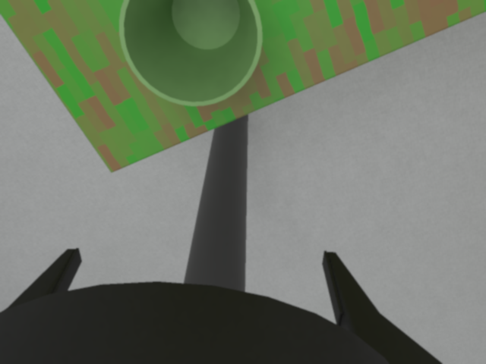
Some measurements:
the cup seen at (191, 46) left/right of gripper: Left
side shift to align with the surface at (173, 92): 36 millimetres to the left
sideways move to the surface at (303, 4): 62 millimetres to the right
the surface at (290, 14) L/R of the jaws: Right
end effector approach offset of the cup seen at (191, 46): 279 millimetres
the surface at (290, 14) distance to camera: 351 millimetres
